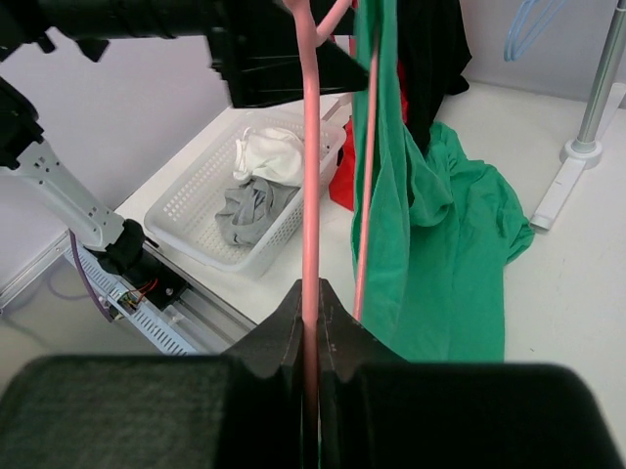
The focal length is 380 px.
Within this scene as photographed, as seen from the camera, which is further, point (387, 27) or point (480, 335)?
point (480, 335)

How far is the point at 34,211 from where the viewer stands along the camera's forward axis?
83.1cm

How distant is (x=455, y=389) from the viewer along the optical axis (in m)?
0.032

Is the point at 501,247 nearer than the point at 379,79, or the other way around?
the point at 379,79

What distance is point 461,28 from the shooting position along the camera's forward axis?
719mm

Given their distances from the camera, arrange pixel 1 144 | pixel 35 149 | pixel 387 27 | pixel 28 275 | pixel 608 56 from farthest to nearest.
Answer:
pixel 28 275 → pixel 608 56 → pixel 35 149 → pixel 1 144 → pixel 387 27

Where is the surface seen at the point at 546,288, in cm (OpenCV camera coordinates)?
(33.9, 7.2, 55.2)

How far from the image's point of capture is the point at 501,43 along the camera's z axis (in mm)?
779

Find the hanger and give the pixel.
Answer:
(311, 147)

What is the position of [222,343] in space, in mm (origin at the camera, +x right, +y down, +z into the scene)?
(-151, 172, 629)

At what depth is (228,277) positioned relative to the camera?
70.6cm

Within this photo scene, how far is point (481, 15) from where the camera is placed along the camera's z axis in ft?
2.503

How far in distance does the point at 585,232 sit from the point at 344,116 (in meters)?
0.535

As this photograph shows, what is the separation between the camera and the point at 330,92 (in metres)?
0.248

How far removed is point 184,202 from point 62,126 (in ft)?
1.072

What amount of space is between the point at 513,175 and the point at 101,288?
0.823m

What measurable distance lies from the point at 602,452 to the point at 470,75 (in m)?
0.985

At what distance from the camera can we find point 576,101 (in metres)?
0.747
